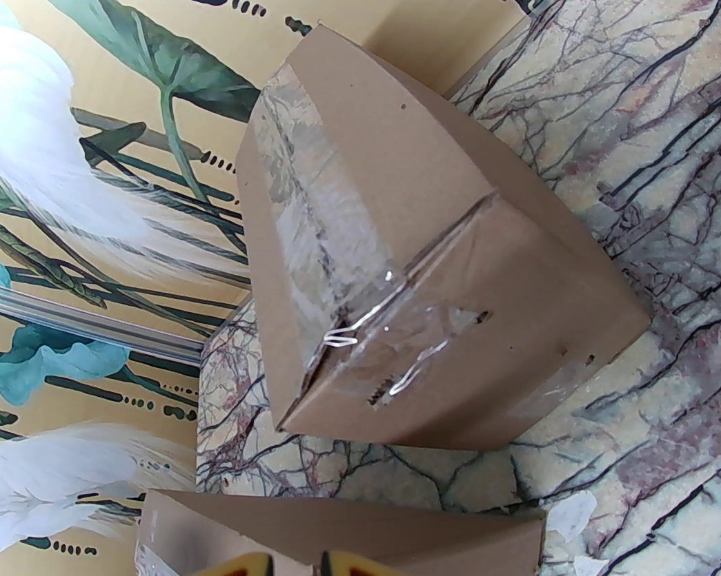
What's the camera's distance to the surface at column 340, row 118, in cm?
About 20.4 centimetres.
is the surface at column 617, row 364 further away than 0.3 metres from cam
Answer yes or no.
No.
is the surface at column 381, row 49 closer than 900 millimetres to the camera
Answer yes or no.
Yes.
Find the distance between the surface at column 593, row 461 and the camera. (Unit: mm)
About 222 millimetres.
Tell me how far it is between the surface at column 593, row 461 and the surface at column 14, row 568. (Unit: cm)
About 75.6 centimetres.
